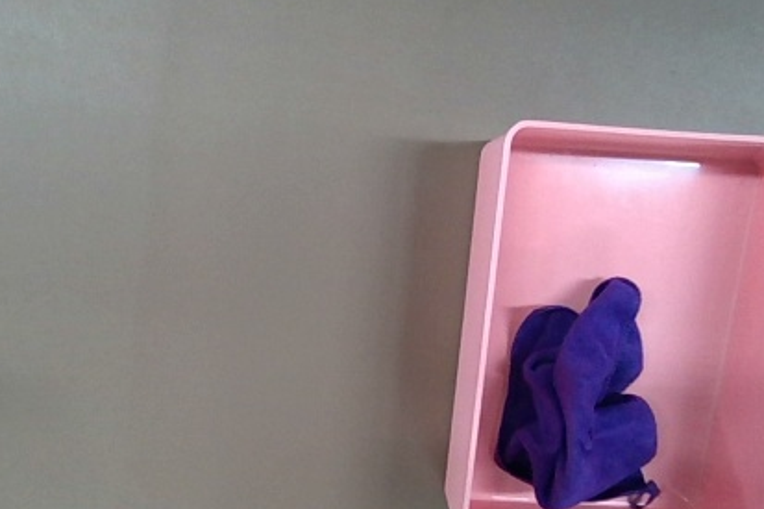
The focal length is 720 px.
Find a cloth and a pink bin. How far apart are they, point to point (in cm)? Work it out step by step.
Cloth: pixel (578, 439), depth ≈ 52.5 cm
Pink bin: pixel (729, 228), depth ≈ 56.9 cm
Gap across the image ≈ 21.3 cm
Depth gap = 56.9 - 52.5 = 4.4 cm
Distance = √(gap across the image² + depth gap²) = √(21.3² + 4.4²) = 21.7 cm
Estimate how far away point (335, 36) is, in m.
0.54
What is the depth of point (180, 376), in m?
0.60
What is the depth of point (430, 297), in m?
0.58
